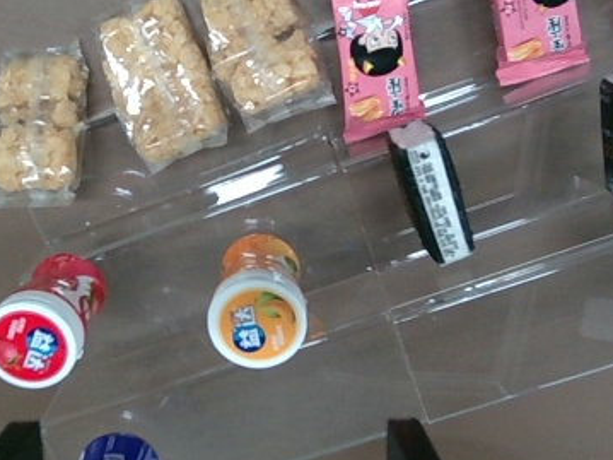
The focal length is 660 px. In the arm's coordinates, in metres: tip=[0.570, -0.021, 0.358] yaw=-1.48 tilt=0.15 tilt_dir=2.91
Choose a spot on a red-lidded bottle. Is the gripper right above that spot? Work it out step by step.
Red-lidded bottle: at (40, 332)
Spot straight below the gripper: (272, 150)
Offset right in the image ~ -0.125 m
Offset up in the image ~ -0.070 m
Image right, in the arm's axes = (cos(yaw), sin(yaw)) = (cos(-1.48), sin(-1.48)) = (0.091, -0.996)
Image up, in the arm's axes = (-sin(yaw), cos(yaw)) = (0.996, 0.091)
Move = offset right * image right + offset up * image up = -0.125 * (0.091, -0.996) + (-0.070) * (0.996, 0.091) = (-0.081, 0.118) m
Goal = tip + move = (0.570, -0.021) + (-0.081, 0.118) = (0.489, 0.097) m
Length of the move = sqrt((-0.081)**2 + 0.118**2) = 0.143 m
Lined up (within 0.02 m)? 0.143 >= 0.02, so no
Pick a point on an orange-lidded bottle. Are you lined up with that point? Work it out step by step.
Orange-lidded bottle: at (258, 300)
Spot straight below the gripper: (272, 150)
Offset right in the image ~ -0.003 m
Offset up in the image ~ -0.051 m
Image right, in the arm's axes = (cos(yaw), sin(yaw)) = (cos(-1.48), sin(-1.48)) = (0.091, -0.996)
Image up, in the arm's axes = (-sin(yaw), cos(yaw)) = (0.996, 0.091)
Move = offset right * image right + offset up * image up = -0.003 * (0.091, -0.996) + (-0.051) * (0.996, 0.091) = (-0.051, -0.002) m
Goal = tip + move = (0.570, -0.021) + (-0.051, -0.002) = (0.519, -0.023) m
Length of the move = sqrt((-0.051)**2 + (-0.002)**2) = 0.051 m
Lined up (within 0.02 m)? 0.051 >= 0.02, so no
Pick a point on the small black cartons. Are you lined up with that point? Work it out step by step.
Small black cartons: at (431, 192)
Spot straight below the gripper: (272, 150)
Offset right in the image ~ 0.094 m
Offset up in the image ~ 0.002 m
Image right, in the arm's axes = (cos(yaw), sin(yaw)) = (cos(-1.48), sin(-1.48)) = (0.091, -0.996)
Image up, in the arm's axes = (-sin(yaw), cos(yaw)) = (0.996, 0.091)
Move = offset right * image right + offset up * image up = 0.094 * (0.091, -0.996) + 0.002 * (0.996, 0.091) = (0.011, -0.093) m
Goal = tip + move = (0.570, -0.021) + (0.011, -0.093) = (0.581, -0.114) m
Length of the move = sqrt(0.011**2 + (-0.093)**2) = 0.094 m
Lined up (within 0.02 m)? 0.094 >= 0.02, so no
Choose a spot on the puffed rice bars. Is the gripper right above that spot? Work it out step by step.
Puffed rice bars: at (157, 81)
Spot straight below the gripper: (272, 150)
Offset right in the image ~ -0.078 m
Offset up in the image ~ 0.056 m
Image right, in the arm's axes = (cos(yaw), sin(yaw)) = (cos(-1.48), sin(-1.48)) = (0.091, -0.996)
Image up, in the arm's axes = (-sin(yaw), cos(yaw)) = (0.996, 0.091)
Move = offset right * image right + offset up * image up = -0.078 * (0.091, -0.996) + 0.056 * (0.996, 0.091) = (0.049, 0.083) m
Goal = tip + move = (0.570, -0.021) + (0.049, 0.083) = (0.619, 0.062) m
Length of the move = sqrt(0.049**2 + 0.083**2) = 0.096 m
Lined up (within 0.02 m)? 0.096 >= 0.02, so no
